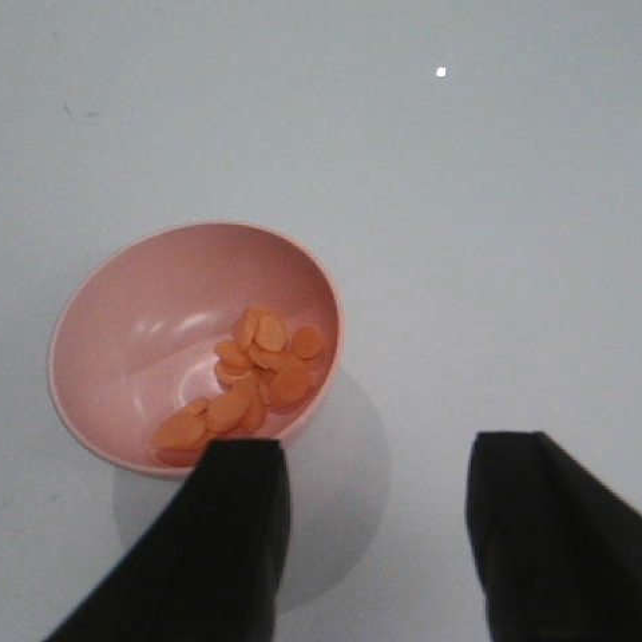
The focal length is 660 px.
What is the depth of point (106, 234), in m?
0.413
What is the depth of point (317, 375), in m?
0.328
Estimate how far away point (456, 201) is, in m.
0.422
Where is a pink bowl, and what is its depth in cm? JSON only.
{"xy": [142, 324], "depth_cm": 34.3}
